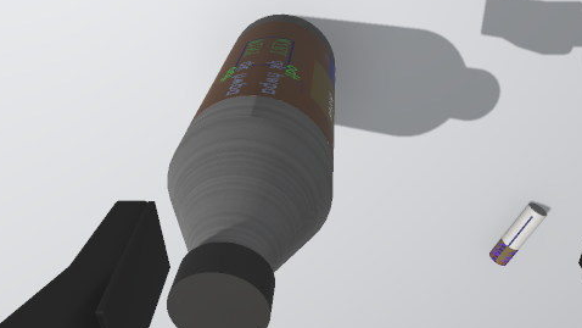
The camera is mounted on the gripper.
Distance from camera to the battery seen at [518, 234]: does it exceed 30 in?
No
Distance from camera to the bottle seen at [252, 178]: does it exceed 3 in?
Yes
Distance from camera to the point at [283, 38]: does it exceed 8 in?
Yes
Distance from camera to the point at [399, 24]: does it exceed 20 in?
No
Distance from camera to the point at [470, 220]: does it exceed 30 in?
No
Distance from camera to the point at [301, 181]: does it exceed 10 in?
No
